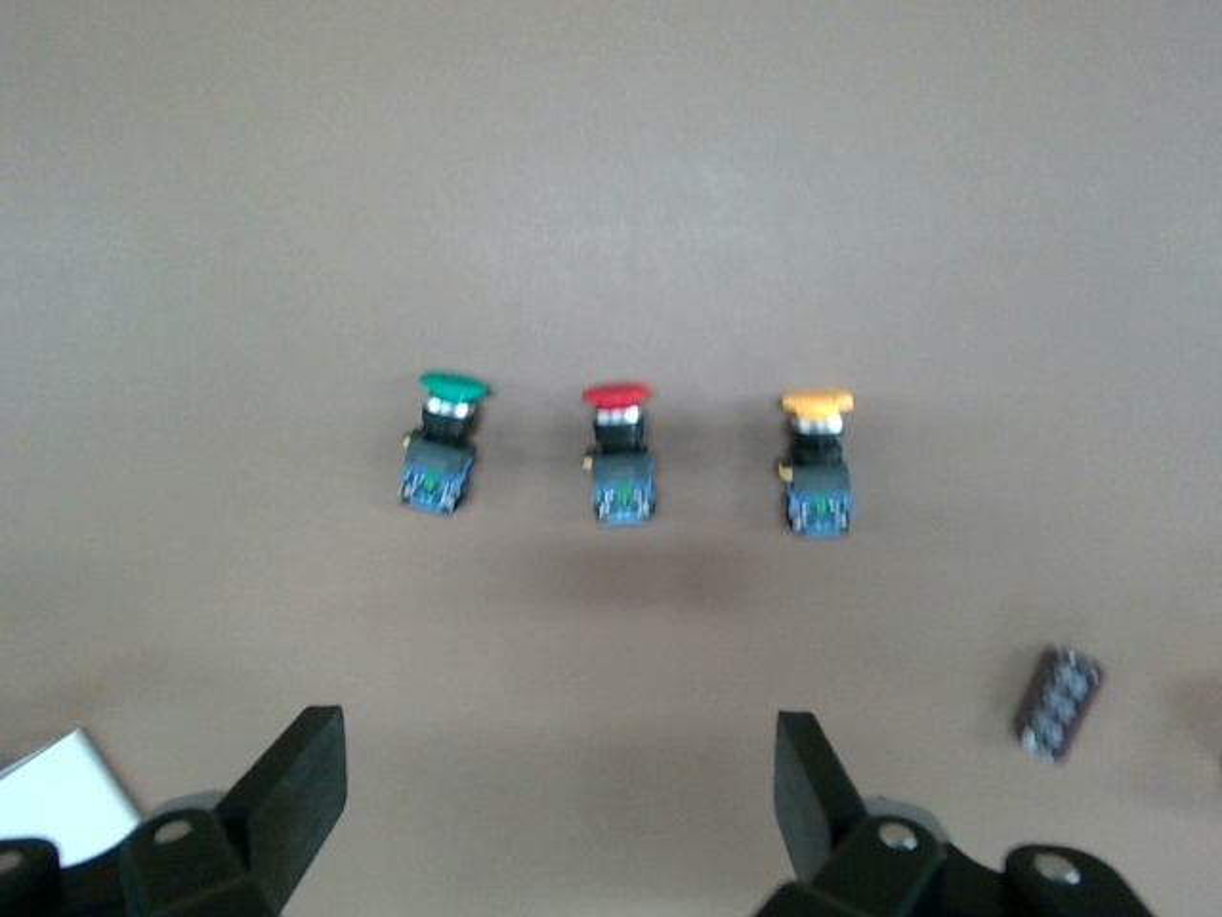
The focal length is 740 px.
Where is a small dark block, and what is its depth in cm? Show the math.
Position in the image: (1056, 703)
Edges: (1031, 751), (1080, 652)
Size in pixels = √((1080 - 1031)² + (751 - 652)²) = 110 px
Physical size ≈ 6.7 cm
Depth = focal length · physical size / size in pixels = 740 · 6.7 / 110 = 45.1 cm
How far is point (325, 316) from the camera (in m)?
0.441
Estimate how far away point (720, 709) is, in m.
0.472
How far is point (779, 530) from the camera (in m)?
0.448
